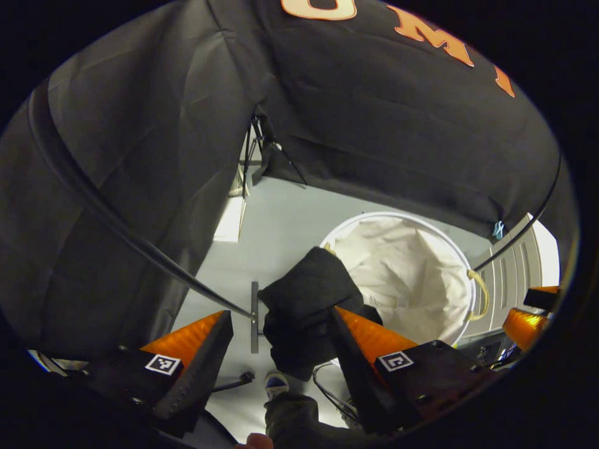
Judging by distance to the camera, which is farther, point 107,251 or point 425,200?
point 425,200

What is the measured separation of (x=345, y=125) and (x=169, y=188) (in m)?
0.782

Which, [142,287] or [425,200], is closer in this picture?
[142,287]

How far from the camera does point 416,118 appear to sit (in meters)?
0.629

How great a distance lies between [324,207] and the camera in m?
1.062

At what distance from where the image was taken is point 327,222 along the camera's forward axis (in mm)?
1010

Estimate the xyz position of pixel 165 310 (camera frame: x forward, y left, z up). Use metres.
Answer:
(0.634, 0.563, -0.426)

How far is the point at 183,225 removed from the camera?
0.683 meters

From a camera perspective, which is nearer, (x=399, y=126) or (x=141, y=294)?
(x=141, y=294)

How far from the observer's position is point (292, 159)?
1.031 m

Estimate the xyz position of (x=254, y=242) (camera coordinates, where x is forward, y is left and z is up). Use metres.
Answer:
(0.924, 0.214, -0.100)

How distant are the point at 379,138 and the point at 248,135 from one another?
24.39 inches

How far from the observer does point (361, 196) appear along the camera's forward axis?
1075 mm

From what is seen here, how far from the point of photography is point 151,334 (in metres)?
0.546

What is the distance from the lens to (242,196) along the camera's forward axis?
99.4 cm

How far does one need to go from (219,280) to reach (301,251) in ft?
1.327

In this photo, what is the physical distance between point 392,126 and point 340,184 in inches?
18.76

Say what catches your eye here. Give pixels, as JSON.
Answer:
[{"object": "black cable", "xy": [127, 231]}]
